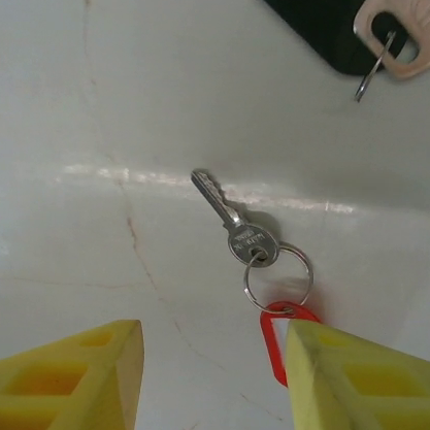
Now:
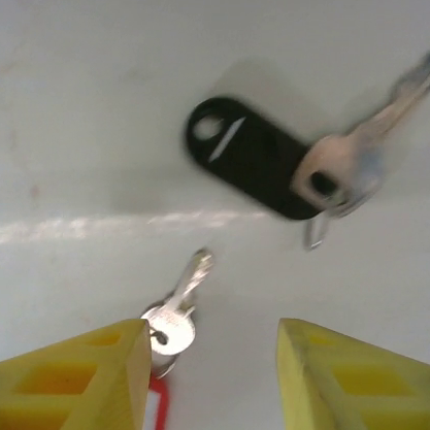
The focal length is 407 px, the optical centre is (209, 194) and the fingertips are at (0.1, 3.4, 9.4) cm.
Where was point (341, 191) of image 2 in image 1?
[410, 43]
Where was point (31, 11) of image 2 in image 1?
out of view
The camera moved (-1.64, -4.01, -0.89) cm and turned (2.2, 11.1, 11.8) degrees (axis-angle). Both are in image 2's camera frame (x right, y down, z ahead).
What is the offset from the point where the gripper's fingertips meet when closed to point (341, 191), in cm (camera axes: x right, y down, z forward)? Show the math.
In image 1: (410, 43)
Lens distortion: small
Without the rotation = (410, 43) rotated by (-2.2, -11.1, -11.8) degrees = (288, 42)
Shift in y = 42 − 191 = -149 px
Pixels from centre = 42 − 194 = -152 px
Depth = (focal length × move down − pixels from centre × move ahead) / shift = (407 × (-4.01) − (-152) × (-0.89)) / (-149) = (-1632.07 − 135.28) / (-149) = -1767.35 / (-149) = 11.9 cm
Right of the camera = (x − centre x) × depth / focal length = (341 − 209) × 11.9 / 407 = 3.9 cm
Down from the camera = (y − centre y) × depth / focal length = (191 − 194) × 11.9 / 407 = -0.1 cm
From the fingertips = (right, down, depth) − fingertips = (3.9, -0.1, 11.9) − (0.1, 3.4, 9.4) = (3.8, -3.5, 2.5) cm
Between the fingers? no
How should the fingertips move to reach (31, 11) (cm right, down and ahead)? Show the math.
In image 1: out of view, so can't triangulate
Estimated depth ≈ 9.7 cm
Right of the camera = (x − centre x) × depth / focal length = (31 − 209) × 9.7 / 407 = -4.2 cm
Down from the camera = (y − centre y) × depth / focal length = (11 − 194) × 9.7 / 407 = -4.4 cm
From the fingertips = (right, down, depth) − fingertips = (-4.2, -4.4, 9.7) − (0.1, 3.4, 9.4) = (-4.3, -7.8, 0.3) cm
Between the fingers? no
